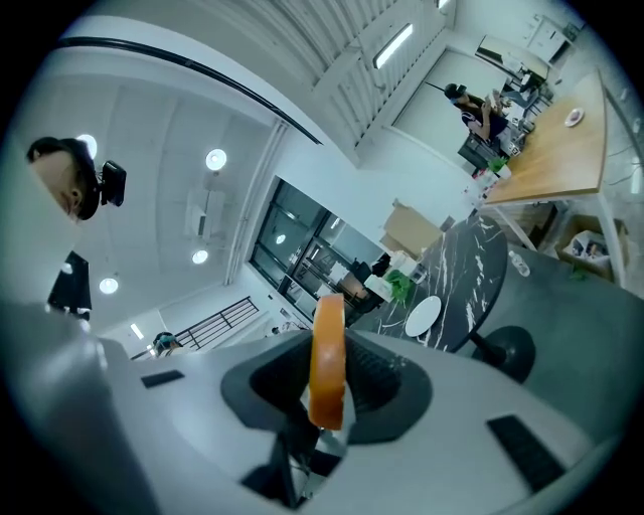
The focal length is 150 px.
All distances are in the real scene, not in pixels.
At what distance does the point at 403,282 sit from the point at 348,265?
333.3 cm

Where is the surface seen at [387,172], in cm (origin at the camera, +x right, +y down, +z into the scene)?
(129.8, -175.9, 283.3)

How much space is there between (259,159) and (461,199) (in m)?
5.208

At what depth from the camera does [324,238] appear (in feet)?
13.832

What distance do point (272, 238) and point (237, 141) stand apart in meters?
3.148

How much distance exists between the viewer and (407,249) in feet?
9.727

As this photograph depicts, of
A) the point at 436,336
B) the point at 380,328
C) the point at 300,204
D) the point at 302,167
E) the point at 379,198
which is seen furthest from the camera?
the point at 300,204

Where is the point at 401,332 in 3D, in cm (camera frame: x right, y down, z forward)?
(27.9, 28.0, 49.2)

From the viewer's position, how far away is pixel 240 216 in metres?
4.337

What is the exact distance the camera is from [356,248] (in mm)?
3867

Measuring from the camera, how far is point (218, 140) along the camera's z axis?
9.145 feet

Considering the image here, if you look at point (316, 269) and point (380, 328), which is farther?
point (316, 269)

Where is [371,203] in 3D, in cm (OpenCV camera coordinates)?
(99.5, -114.3, 313.4)

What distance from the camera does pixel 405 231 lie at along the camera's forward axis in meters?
2.896

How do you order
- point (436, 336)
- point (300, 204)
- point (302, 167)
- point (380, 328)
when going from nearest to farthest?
point (436, 336) < point (380, 328) < point (302, 167) < point (300, 204)

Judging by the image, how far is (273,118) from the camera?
2.995m

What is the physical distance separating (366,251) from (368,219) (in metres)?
0.871

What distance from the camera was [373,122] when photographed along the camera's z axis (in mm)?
2652

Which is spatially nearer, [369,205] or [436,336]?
[436,336]

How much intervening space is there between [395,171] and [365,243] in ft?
5.907

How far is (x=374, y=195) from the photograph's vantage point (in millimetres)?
3062

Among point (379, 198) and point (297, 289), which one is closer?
point (379, 198)

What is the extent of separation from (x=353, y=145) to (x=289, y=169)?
1913mm
